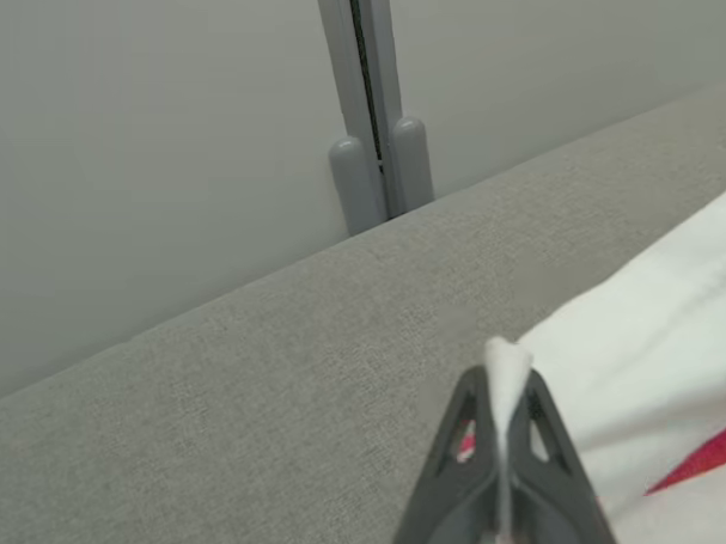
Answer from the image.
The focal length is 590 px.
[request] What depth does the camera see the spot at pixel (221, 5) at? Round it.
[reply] The depth is 21 inches.
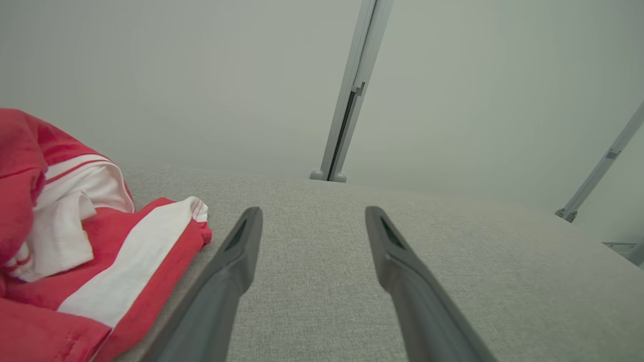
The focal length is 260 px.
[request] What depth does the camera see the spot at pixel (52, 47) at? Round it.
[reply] The depth is 20 inches.
